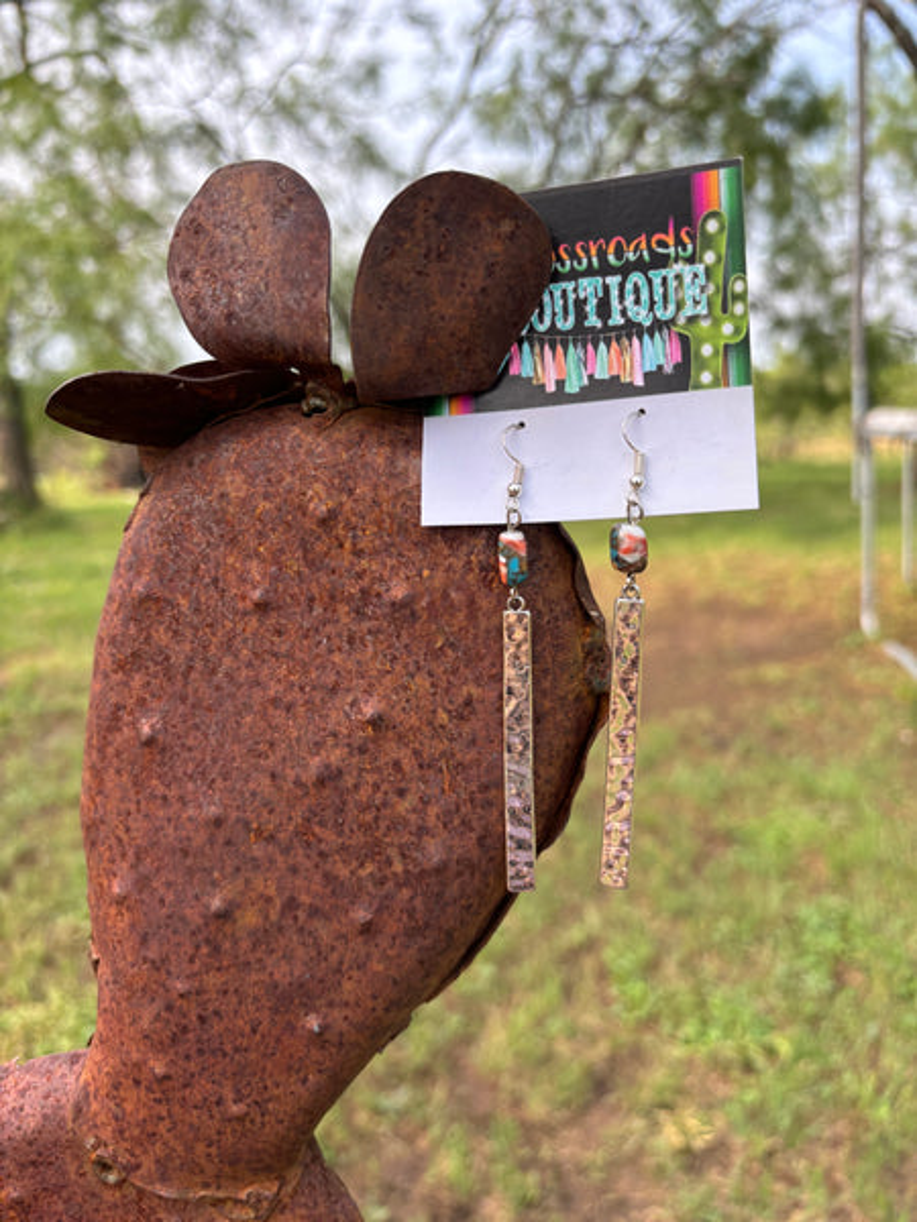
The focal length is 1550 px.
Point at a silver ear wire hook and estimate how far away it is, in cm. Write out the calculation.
Position in the image: (636, 469)
Edges: (632, 412), (636, 520)
Size in the image = sqrt((636 - 632)**2 + (520 - 412)**2) = 108 px
Real size ~ 2.4 cm
Distance from the camera = focal length * real size / size in the image = 1550 * 2.4 / 108 = 34.4 cm
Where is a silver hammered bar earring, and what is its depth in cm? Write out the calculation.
Position in the image: (624, 677)
Edges: (616, 884), (640, 408)
Size in the image = sqrt((640 - 616)**2 + (884 - 408)**2) = 477 px
Real size ~ 11.0 cm
Distance from the camera = focal length * real size / size in the image = 1550 * 11.0 / 477 = 35.7 cm
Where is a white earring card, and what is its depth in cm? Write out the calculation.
Position in the image: (618, 365)
Edges: (483, 524), (740, 165)
Size in the image = sqrt((740 - 483)**2 + (524 - 165)**2) = 442 px
Real size ~ 9.9 cm
Distance from the camera = focal length * real size / size in the image = 1550 * 9.9 / 442 = 34.7 cm
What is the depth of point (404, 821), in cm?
36.4
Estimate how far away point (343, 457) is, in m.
0.368
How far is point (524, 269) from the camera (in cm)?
35.0
